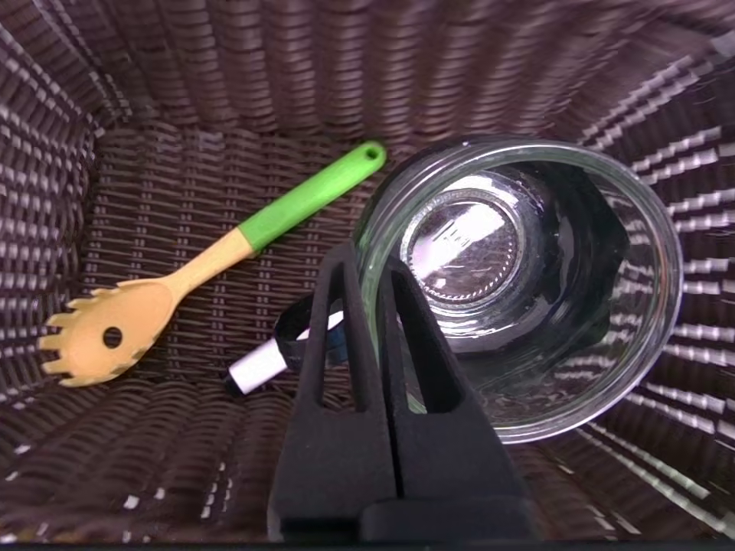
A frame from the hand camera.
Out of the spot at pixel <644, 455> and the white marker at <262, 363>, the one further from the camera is the white marker at <262, 363>.
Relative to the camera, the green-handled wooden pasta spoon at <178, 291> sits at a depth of 21.8 centimeters.
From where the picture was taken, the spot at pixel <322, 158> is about 24.8 centimeters away.
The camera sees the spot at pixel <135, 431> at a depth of 18.5 centimeters.
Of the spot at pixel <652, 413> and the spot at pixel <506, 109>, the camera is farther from the spot at pixel <506, 109>.
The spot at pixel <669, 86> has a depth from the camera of 19.1 centimeters.
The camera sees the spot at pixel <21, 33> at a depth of 17.9 centimeters.
